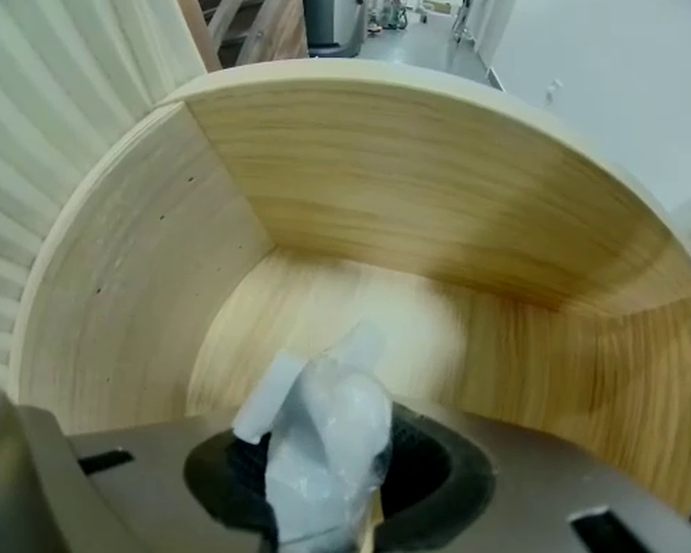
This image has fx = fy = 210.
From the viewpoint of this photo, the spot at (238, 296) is 13 centimeters away.
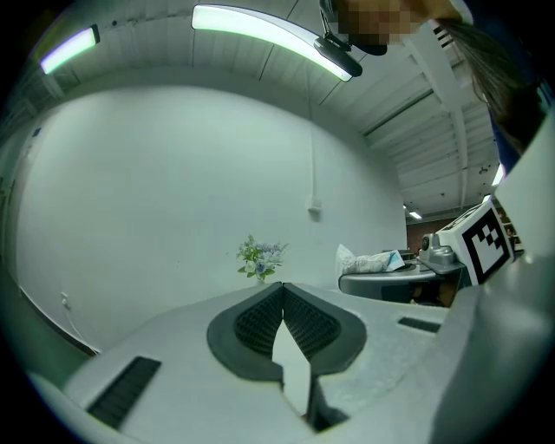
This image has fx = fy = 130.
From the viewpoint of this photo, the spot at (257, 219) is 75 centimeters away.
